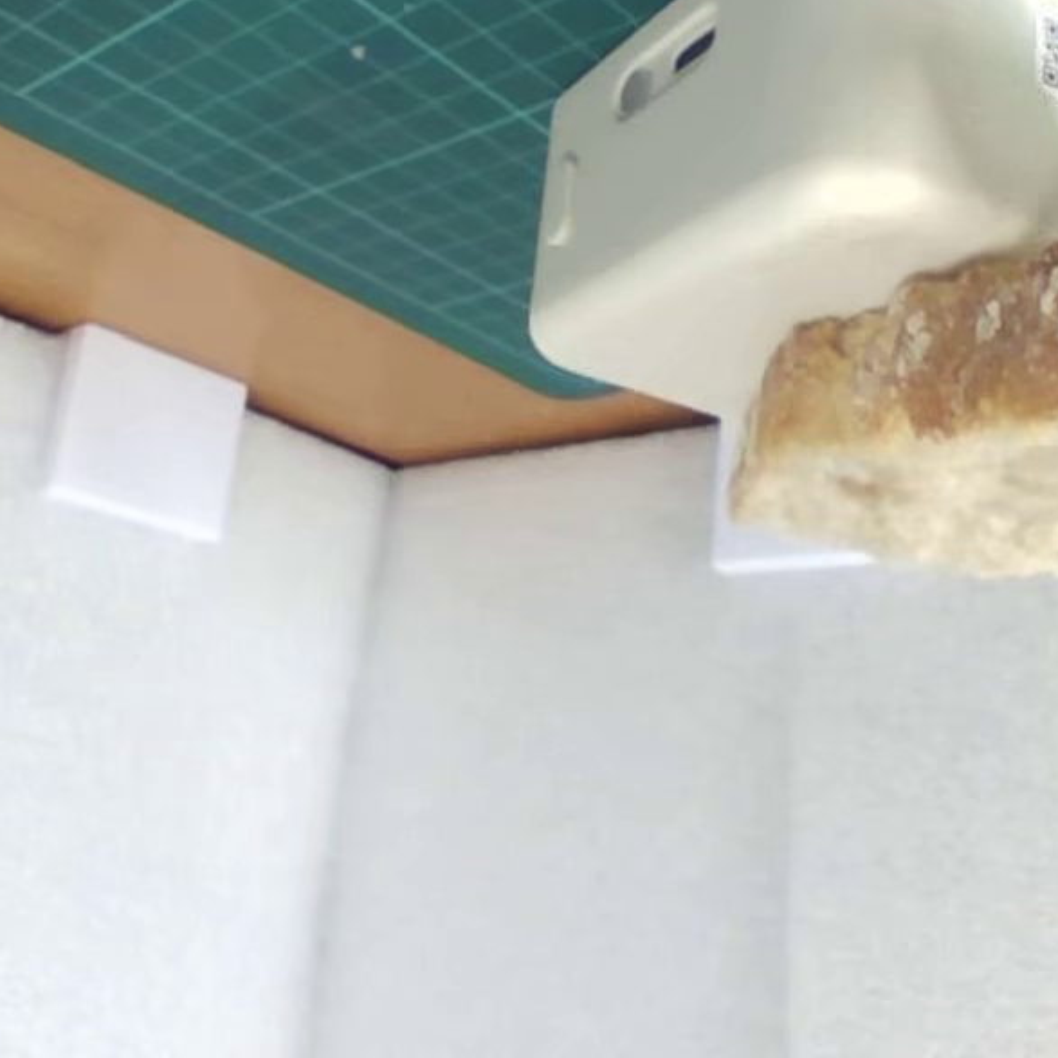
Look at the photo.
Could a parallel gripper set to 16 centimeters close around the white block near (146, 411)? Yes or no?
yes
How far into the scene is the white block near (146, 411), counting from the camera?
The white block near (146, 411) sits about 51.6 centimeters away.
